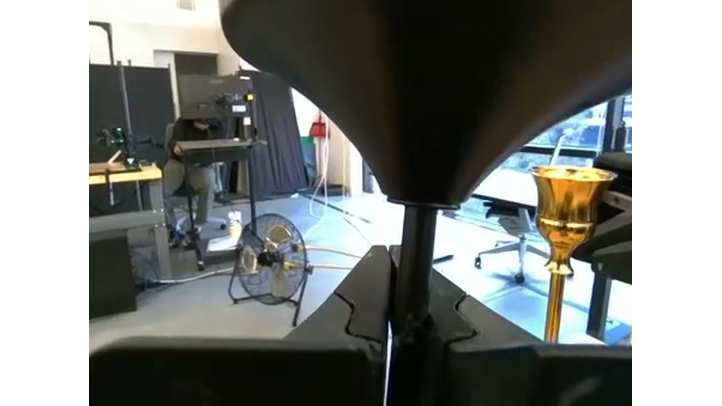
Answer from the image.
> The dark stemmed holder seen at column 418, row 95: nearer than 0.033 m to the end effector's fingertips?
no
